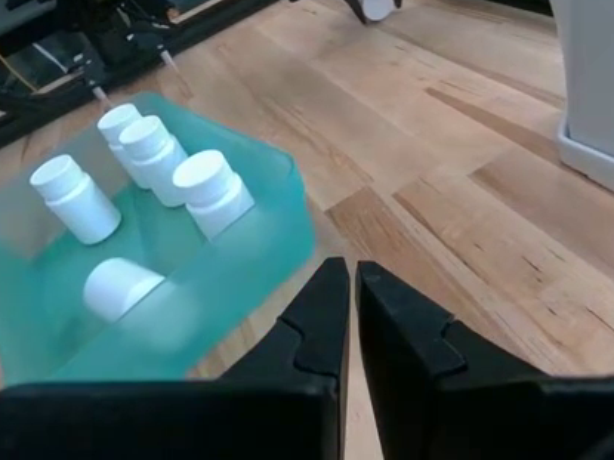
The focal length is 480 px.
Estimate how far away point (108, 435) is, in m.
0.035
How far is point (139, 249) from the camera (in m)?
0.379
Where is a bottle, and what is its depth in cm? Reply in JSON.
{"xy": [77, 201], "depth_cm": 37.9}
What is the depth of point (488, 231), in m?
0.275
